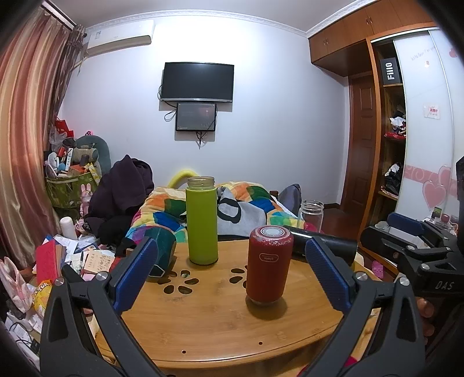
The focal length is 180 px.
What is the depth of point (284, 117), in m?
1.937
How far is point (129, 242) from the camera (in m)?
0.554
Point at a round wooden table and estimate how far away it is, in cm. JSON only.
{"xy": [220, 325], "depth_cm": 19.9}
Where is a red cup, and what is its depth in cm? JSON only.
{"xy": [270, 265], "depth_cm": 20.8}
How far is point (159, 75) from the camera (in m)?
1.509
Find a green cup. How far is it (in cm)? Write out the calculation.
Position in the image: (201, 222)
Edges: (186, 221), (217, 220)
Size in the image = sqrt((217 - 186)**2 + (221 - 220)**2) = 31 px
True size ~ 6.1 cm
Depth = focal length * true size / size in the image = 180 * 6.1 / 31 = 35.4 cm
